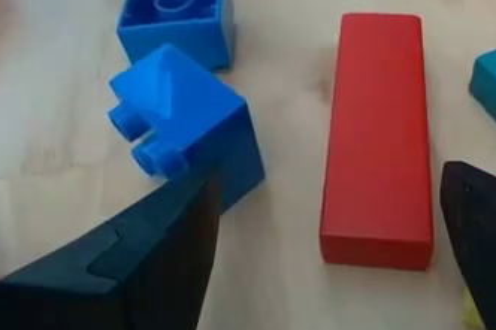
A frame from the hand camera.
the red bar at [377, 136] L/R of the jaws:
right
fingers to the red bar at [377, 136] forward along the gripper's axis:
0.6 in
